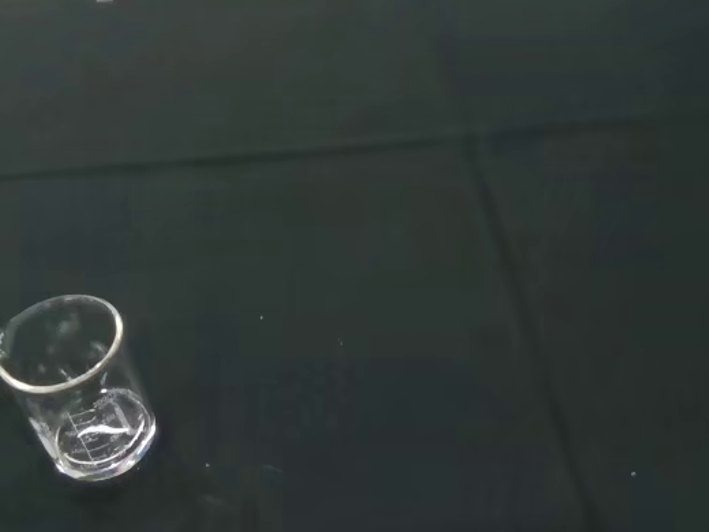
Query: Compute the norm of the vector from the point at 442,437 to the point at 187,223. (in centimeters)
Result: 27 centimeters or so.
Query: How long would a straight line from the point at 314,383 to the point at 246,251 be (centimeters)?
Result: I get 14 centimeters.
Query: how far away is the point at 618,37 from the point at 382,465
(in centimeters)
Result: About 54 centimeters apart.
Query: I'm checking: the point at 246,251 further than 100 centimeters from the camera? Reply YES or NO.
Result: NO
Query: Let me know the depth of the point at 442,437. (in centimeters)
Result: Its depth is about 52 centimeters.
